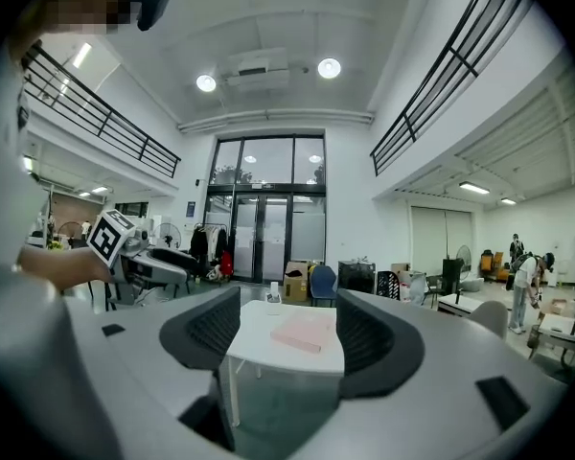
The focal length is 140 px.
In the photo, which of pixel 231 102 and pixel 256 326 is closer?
pixel 256 326

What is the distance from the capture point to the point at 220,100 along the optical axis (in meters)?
3.15

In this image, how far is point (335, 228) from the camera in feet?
11.29

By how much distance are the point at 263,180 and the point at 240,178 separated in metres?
0.73

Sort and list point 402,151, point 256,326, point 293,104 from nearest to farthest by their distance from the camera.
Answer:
point 256,326, point 402,151, point 293,104

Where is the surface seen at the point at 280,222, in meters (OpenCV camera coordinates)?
(-0.192, -0.192, 3.852)

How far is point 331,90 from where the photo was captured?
3.02 meters

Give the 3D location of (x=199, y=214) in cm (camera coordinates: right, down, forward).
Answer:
(-253.9, -43.5, 380.3)

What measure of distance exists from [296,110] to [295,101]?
0.60m

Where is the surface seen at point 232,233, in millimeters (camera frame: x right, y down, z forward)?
(-1544, 103, 3920)

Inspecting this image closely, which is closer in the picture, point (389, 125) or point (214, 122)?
point (389, 125)

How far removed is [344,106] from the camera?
11.051ft

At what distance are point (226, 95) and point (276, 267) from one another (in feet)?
17.81

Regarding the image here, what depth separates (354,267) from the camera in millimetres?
2482

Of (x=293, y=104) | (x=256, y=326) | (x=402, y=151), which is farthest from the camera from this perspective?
(x=293, y=104)

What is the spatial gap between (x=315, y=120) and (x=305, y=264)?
164.58 inches

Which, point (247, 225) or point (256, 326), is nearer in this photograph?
point (256, 326)

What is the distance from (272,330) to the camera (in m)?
0.63

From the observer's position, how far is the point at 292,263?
3483 mm

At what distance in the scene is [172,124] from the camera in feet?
10.91

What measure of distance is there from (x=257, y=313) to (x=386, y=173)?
3.39m

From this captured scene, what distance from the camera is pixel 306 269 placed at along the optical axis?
3.23 m

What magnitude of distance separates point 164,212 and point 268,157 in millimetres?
3842
